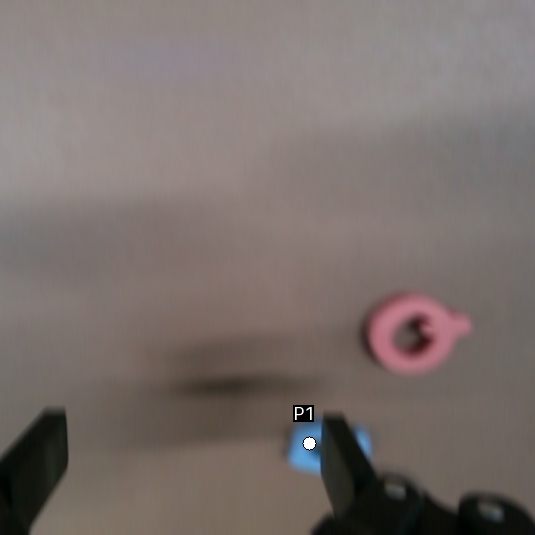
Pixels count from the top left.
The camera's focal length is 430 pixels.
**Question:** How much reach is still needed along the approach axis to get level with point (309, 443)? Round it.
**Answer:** ~3cm

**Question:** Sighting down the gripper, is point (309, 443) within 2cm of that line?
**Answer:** no

